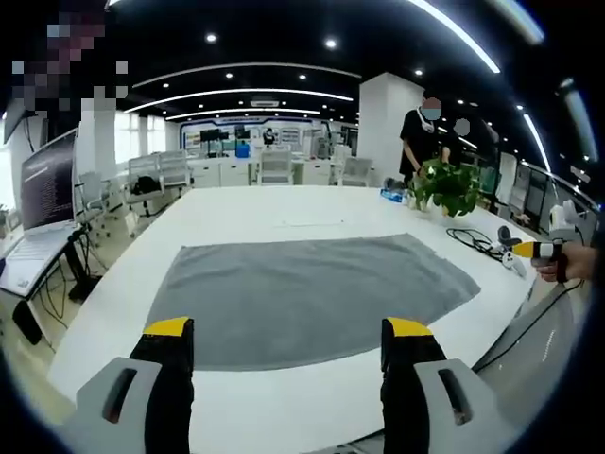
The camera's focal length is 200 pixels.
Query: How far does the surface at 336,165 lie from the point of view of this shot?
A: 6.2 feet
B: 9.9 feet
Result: B
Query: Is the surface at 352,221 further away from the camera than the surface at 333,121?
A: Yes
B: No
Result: B
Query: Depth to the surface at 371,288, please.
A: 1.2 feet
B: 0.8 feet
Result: A
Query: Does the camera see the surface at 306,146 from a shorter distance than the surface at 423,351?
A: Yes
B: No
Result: B
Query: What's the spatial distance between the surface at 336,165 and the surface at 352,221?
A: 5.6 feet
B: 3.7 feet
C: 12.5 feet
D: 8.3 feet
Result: D
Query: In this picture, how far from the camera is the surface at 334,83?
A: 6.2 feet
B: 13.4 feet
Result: B
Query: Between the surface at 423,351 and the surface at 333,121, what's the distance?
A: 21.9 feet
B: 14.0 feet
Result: A
